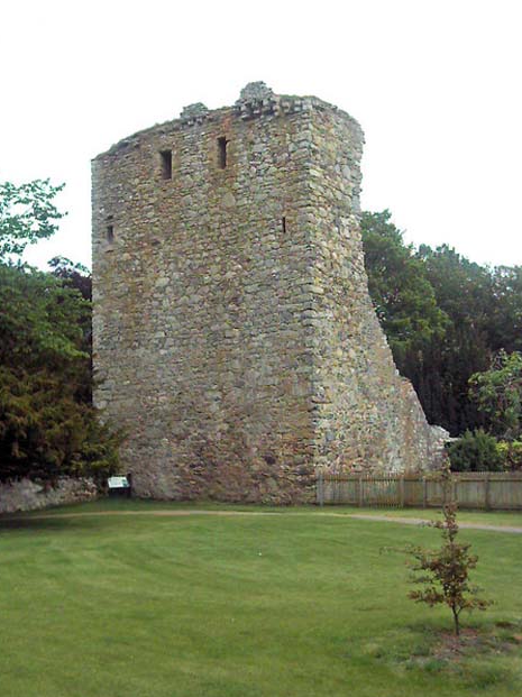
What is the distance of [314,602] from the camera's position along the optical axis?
9.70m

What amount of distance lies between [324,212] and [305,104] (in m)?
2.73

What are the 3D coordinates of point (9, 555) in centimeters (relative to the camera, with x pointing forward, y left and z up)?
(1358, 381, -313)

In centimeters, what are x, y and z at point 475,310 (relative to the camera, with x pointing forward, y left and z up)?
(4961, -1185, 211)

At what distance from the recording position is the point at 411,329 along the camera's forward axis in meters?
43.4

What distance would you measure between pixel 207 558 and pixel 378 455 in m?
11.5

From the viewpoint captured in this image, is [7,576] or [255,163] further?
[255,163]

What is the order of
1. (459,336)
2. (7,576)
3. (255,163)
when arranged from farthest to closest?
(459,336), (255,163), (7,576)

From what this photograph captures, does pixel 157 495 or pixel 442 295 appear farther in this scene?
pixel 442 295

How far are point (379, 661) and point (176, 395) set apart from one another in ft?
56.2

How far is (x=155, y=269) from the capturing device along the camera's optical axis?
24.8m

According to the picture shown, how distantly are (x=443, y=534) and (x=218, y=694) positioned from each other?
2.62 metres

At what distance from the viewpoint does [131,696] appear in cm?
657

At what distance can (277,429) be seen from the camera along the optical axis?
21.7 meters

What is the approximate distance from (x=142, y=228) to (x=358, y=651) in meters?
19.2

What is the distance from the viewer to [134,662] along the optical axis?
24.2 ft

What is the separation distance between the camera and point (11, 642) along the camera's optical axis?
7999mm

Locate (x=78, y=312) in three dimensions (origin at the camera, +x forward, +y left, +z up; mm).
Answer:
(20938, 4281, 841)

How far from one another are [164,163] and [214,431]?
25.5 ft

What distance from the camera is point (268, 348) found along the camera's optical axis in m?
22.1

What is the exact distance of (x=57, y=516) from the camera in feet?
67.9

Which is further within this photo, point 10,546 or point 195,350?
point 195,350

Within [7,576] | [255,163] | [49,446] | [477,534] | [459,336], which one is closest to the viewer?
[7,576]
